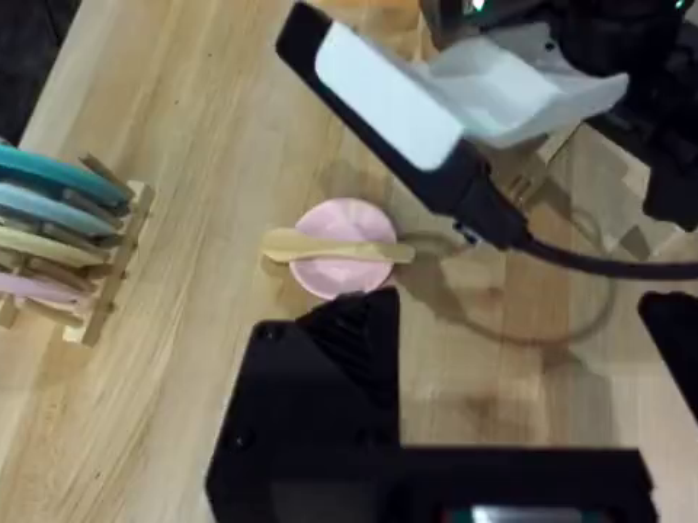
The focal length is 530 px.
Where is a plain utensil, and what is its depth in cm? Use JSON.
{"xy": [336, 249], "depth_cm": 37.9}
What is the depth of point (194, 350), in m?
0.373
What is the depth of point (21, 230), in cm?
29.9
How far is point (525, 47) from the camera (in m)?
0.255
